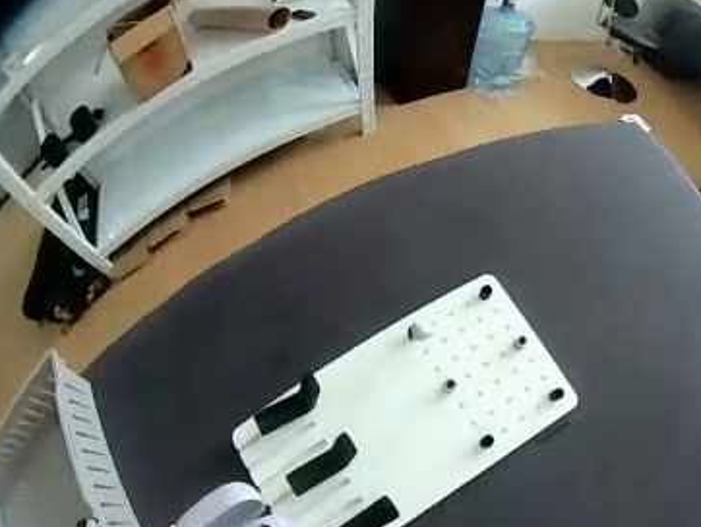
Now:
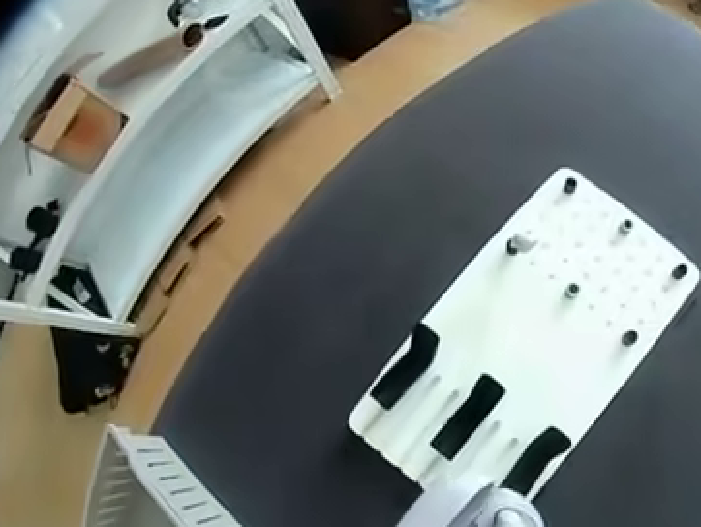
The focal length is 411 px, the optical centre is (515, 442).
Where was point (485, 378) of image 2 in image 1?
[344, 437]
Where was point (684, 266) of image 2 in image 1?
[562, 391]
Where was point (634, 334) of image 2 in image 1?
[491, 439]
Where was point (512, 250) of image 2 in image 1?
[411, 335]
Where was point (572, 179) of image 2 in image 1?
[489, 287]
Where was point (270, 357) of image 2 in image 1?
[194, 354]
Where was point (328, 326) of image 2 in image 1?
[246, 347]
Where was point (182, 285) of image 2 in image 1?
[166, 249]
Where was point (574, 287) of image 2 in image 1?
[451, 383]
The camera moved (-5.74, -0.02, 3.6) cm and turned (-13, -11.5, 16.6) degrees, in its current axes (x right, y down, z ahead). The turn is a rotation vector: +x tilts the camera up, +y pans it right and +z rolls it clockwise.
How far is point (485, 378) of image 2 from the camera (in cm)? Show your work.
Match in image 1: (344, 437)
Lens distortion: too large to triangulate
Estimated depth ≈ 28.6 cm
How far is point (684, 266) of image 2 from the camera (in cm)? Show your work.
Match in image 1: (562, 391)
Lens distortion: too large to triangulate
Estimated depth ≈ 30.9 cm
